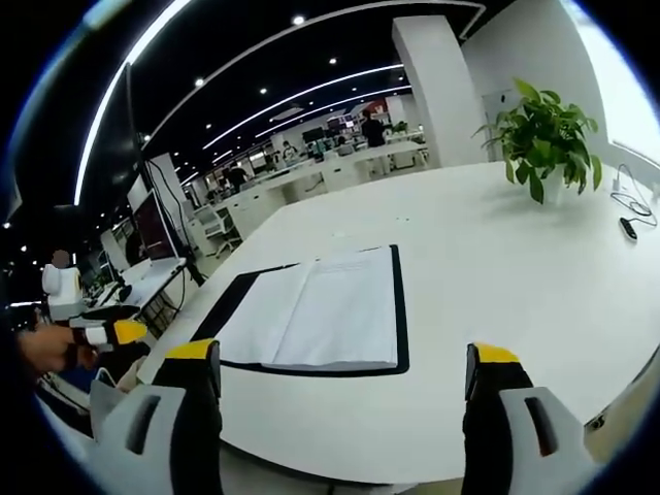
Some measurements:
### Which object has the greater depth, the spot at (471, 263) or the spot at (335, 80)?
spot at (335, 80)

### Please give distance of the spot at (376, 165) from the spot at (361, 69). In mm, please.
2419

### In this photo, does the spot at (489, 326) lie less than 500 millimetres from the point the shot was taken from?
yep

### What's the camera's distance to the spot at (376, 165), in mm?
4484

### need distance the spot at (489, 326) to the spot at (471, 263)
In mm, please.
151

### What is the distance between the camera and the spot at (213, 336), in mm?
408

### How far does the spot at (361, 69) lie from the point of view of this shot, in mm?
3625

